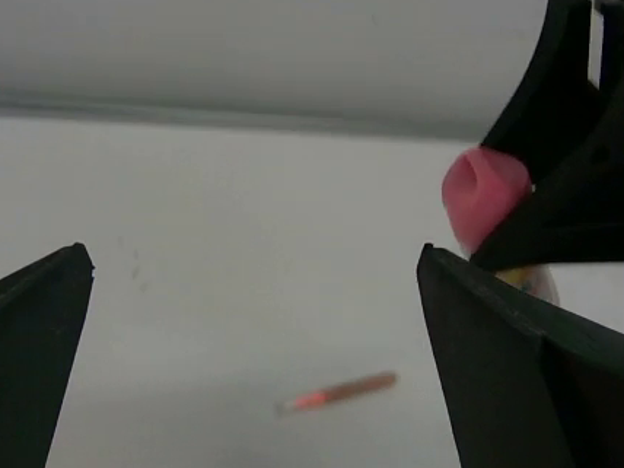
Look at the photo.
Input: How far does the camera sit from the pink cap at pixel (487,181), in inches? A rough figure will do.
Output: 10 in.
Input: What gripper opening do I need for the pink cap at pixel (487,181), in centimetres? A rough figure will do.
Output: Somewhere near 4 cm.
